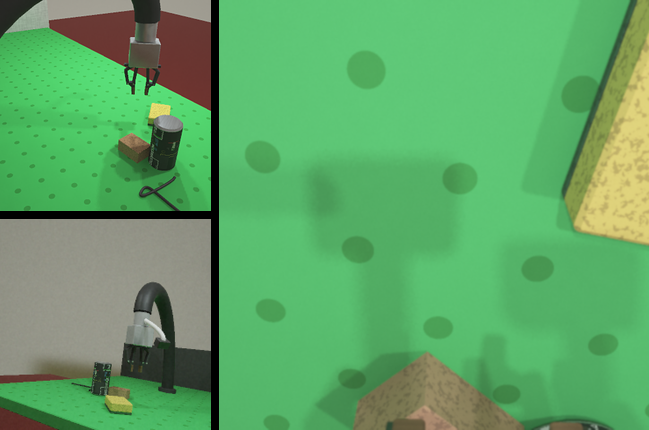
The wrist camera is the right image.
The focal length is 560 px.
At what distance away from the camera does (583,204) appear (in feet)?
0.617

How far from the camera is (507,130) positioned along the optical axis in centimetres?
20.4

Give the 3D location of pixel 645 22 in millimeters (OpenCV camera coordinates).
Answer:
(62, -57, 164)

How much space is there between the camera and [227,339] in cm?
26.0

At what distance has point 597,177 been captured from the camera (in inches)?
7.16

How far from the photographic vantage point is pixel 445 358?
0.860 feet

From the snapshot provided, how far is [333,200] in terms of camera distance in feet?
0.725

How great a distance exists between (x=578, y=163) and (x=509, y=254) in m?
0.052

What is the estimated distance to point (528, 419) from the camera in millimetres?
282

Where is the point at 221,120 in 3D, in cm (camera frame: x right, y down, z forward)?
(-7.9, -3.5, 20.6)

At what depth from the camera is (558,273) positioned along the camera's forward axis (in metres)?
0.236

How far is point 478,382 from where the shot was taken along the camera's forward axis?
270 millimetres

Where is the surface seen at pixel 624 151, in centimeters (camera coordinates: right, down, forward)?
(6.0, -2.0, 17.6)
